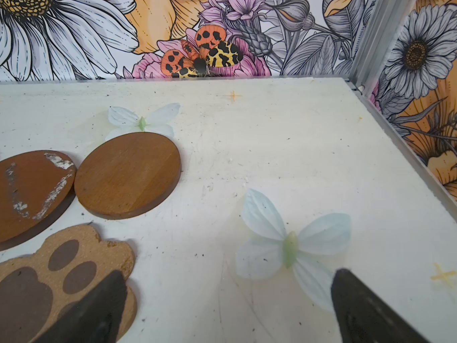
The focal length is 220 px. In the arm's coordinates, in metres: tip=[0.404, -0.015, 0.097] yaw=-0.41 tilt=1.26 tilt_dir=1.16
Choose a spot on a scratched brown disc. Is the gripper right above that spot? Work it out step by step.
Scratched brown disc: pixel (8, 198)
Where the gripper would land: (227, 330)
Gap right in the picture ≈ -0.216 m
Gap up in the picture ≈ 0.099 m
Picture right, in the arm's axes = (cos(yaw), sin(yaw)) = (cos(-0.41), sin(-0.41)) = (0.917, -0.399)
Picture up, in the arm's axes = (-sin(yaw), cos(yaw)) = (0.399, 0.917)
Move = gap right × picture right + gap up × picture up = -0.216 × (0.917, -0.399) + 0.099 × (0.399, 0.917) = (-0.159, 0.177) m
Goal = tip + move = (0.404, -0.015) + (-0.159, 0.177) = (0.245, 0.162) m
Length of the move = √((-0.159)² + 0.177²) = 0.238 m
Lined up (within 0.02 m)? 0.238 ≥ 0.02, so no
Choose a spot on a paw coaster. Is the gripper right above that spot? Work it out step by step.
Paw coaster: pixel (18, 292)
Where the gripper would land: (227, 330)
Gap right in the picture ≈ -0.160 m
Gap up in the picture ≈ 0.022 m
Picture right, in the arm's axes = (cos(yaw), sin(yaw)) = (cos(-0.41), sin(-0.41)) = (0.917, -0.399)
Picture up, in the arm's axes = (-sin(yaw), cos(yaw)) = (0.399, 0.917)
Move = gap right × picture right + gap up × picture up = -0.160 × (0.917, -0.399) + 0.022 × (0.399, 0.917) = (-0.138, 0.084) m
Goal = tip + move = (0.404, -0.015) + (-0.138, 0.084) = (0.266, 0.069) m
Length of the move = √((-0.138)² + 0.084²) = 0.162 m
Lined up (within 0.02 m)? 0.162 ≥ 0.02, so no
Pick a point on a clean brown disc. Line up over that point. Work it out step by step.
Clean brown disc: pixel (127, 174)
Where the gripper would land: (227, 330)
Gap right in the picture ≈ -0.107 m
Gap up in the picture ≈ 0.127 m
Picture right, in the arm's axes = (cos(yaw), sin(yaw)) = (cos(-0.41), sin(-0.41)) = (0.917, -0.399)
Picture up, in the arm's axes = (-sin(yaw), cos(yaw)) = (0.399, 0.917)
Move = gap right × picture right + gap up × picture up = -0.107 × (0.917, -0.399) + 0.127 × (0.399, 0.917) = (-0.047, 0.159) m
Goal = tip + move = (0.404, -0.015) + (-0.047, 0.159) = (0.357, 0.144) m
Length of the move = √((-0.047)² + 0.159²) = 0.166 m
Lined up already (within 0.02 m)? 0.166 ≥ 0.02, so no
